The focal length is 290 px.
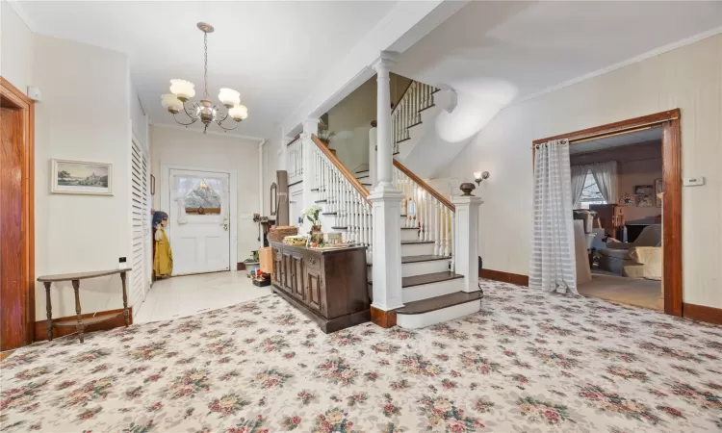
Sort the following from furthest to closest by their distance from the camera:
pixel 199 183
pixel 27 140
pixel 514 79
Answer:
pixel 199 183 > pixel 514 79 > pixel 27 140

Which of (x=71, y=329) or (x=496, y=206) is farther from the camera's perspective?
(x=496, y=206)

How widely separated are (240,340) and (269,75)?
10.1 ft

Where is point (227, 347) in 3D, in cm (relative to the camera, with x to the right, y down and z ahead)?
(-112, 110, 239)

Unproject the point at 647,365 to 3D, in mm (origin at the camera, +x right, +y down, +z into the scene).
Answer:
(2033, 1056, 2029)

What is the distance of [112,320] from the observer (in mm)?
2932

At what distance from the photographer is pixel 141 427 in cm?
148

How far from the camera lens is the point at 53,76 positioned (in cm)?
282

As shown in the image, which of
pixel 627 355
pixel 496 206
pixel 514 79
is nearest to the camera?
pixel 627 355

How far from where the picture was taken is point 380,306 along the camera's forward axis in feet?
9.24

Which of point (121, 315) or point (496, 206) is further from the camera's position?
point (496, 206)

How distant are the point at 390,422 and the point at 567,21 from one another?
3.66 m

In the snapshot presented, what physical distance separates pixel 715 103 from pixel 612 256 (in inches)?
138

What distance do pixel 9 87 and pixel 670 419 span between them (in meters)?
5.12

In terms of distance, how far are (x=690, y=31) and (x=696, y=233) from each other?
2.05 m

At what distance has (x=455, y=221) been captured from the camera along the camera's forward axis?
3.43m

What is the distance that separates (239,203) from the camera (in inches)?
244

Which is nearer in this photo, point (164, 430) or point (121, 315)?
point (164, 430)

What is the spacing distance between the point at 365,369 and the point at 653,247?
18.9 feet

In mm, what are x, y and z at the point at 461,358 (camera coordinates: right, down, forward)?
(755, 1066, 2146)

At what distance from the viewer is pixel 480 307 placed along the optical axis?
10.8 feet

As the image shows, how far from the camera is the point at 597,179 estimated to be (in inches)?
293

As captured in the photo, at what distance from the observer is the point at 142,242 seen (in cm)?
414
